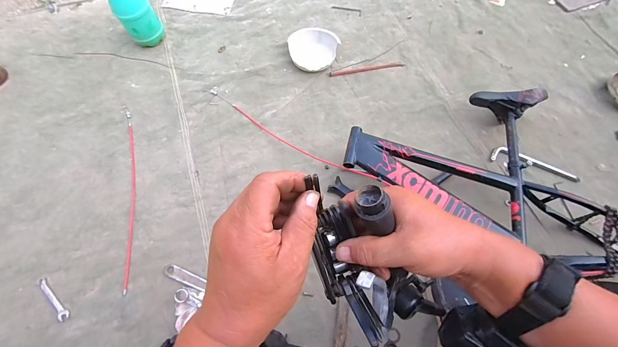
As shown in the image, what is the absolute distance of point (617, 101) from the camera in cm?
95.6

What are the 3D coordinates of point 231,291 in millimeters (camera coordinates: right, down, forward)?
(-52, 80, 192)

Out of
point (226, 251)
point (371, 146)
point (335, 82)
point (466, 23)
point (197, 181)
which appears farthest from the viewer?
point (466, 23)

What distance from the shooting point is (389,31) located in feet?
3.713

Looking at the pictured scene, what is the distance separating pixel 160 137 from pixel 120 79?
29.4 centimetres

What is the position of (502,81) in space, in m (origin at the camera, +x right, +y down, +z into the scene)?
(0.700, -0.331, 1.035)

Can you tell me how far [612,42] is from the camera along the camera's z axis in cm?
111.5

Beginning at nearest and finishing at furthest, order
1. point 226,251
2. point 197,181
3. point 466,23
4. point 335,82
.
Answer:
point 226,251 < point 197,181 < point 335,82 < point 466,23

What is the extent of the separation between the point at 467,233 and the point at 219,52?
1080mm

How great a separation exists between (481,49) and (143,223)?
131.5 centimetres

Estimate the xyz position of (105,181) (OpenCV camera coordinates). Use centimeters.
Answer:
(-61.3, 2.5, 86.2)

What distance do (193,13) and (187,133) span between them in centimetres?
55.6

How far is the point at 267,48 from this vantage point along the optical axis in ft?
3.530

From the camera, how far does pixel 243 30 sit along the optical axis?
1.118m

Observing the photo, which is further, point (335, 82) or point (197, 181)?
point (335, 82)

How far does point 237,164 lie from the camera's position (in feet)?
2.953

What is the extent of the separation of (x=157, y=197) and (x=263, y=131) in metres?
0.374

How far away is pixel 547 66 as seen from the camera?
1062 mm

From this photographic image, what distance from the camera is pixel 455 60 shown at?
3.455 feet

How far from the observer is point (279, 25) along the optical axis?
3.700 feet

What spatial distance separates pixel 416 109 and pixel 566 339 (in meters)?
0.855

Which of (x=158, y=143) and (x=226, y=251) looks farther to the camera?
(x=158, y=143)

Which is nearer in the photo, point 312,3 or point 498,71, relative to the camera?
point 498,71
